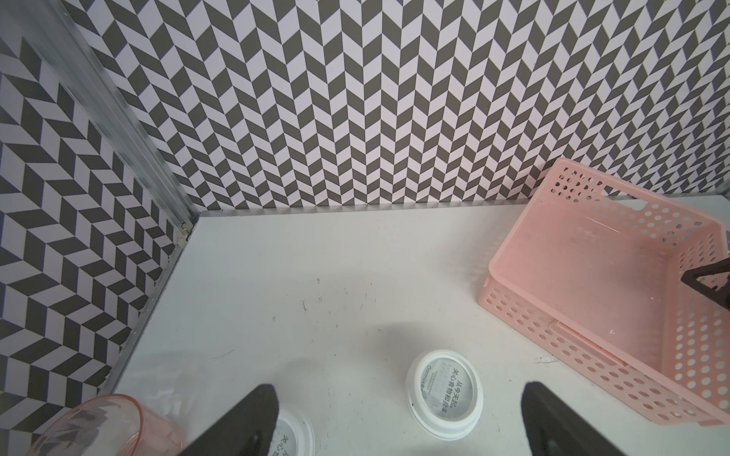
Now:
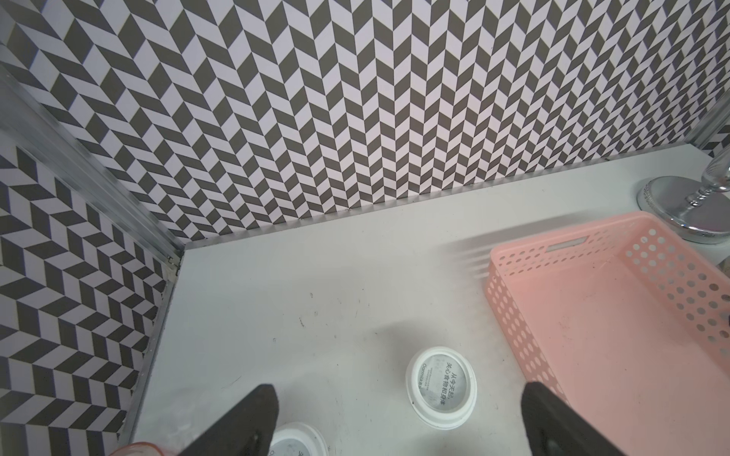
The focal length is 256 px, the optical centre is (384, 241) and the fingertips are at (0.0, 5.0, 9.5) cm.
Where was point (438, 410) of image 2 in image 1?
[440, 417]
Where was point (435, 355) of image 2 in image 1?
[441, 358]
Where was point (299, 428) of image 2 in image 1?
[288, 410]
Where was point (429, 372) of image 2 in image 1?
[433, 376]
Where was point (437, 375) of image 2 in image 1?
[441, 380]
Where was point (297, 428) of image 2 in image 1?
[286, 409]
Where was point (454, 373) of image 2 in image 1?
[459, 381]
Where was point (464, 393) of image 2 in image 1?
[469, 403]
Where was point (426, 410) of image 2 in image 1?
[427, 414]
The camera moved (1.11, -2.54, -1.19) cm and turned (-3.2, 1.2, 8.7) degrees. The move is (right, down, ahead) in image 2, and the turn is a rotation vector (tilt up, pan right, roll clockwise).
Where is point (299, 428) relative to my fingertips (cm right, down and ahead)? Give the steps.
Match in image 1: (288, 410)
Lens distortion: small, but non-square pixels can throw off triangulation
Estimated depth ≈ 23.5 cm
Right of the camera ≈ -7.9 cm
Down from the camera ≈ 16.1 cm
Offset = (right, down, depth) - fingertips = (-7.9, 16.1, 23.5) - (0.0, 5.0, 9.5) = (-7.9, 11.1, 14.0) cm
Between the fingers? no
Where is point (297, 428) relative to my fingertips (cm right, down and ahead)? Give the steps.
Match in image 1: (286, 409)
Lens distortion: small, but non-square pixels can throw off triangulation
Estimated depth ≈ 23.4 cm
Right of the camera ≈ -8.1 cm
Down from the camera ≈ 16.0 cm
Offset = (right, down, depth) - fingertips = (-8.1, 16.0, 23.4) - (0.0, 5.0, 9.5) = (-8.1, 11.0, 13.9) cm
Between the fingers? no
